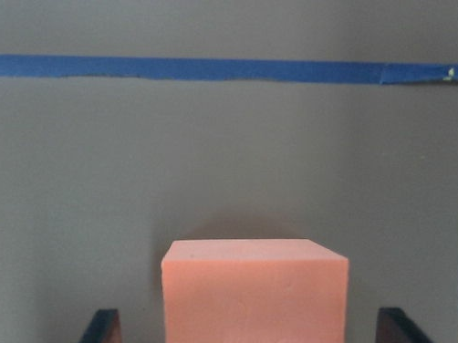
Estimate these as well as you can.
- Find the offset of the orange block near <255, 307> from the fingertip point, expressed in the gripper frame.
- Right by 1 millimeter, then up by 13 millimeters, then back by 19 millimeters.
